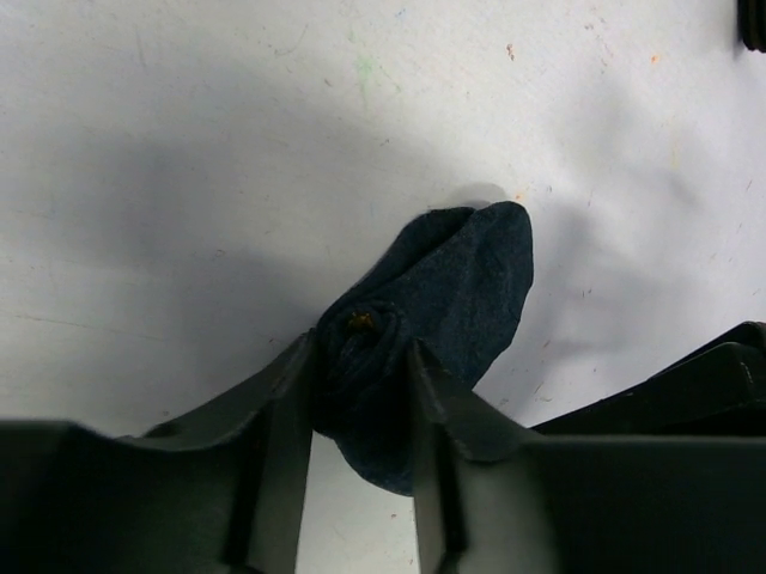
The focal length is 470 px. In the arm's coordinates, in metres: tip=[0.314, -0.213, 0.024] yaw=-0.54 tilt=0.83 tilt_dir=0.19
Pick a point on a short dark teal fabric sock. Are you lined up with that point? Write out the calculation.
Short dark teal fabric sock: pixel (450, 284)
Going straight down, the gripper lands at: (362, 345)
Error right in the image ≈ 0.040 m
Error up in the image ≈ 0.011 m
Image right, in the arm's axes = (cos(yaw), sin(yaw)) = (cos(-0.54), sin(-0.54)) = (0.858, -0.514)
Image up, in the arm's axes = (-sin(yaw), cos(yaw)) = (0.514, 0.858)
Move = error right × image right + error up × image up = 0.040 × (0.858, -0.514) + 0.011 × (0.514, 0.858) = (0.040, -0.011) m
Target = tip + move = (0.314, -0.213) + (0.040, -0.011) = (0.354, -0.224) m
Distance to move = √(0.040² + (-0.011)²) = 0.041 m
Lined up (within 0.02 m)? 0.041 ≥ 0.02, so no
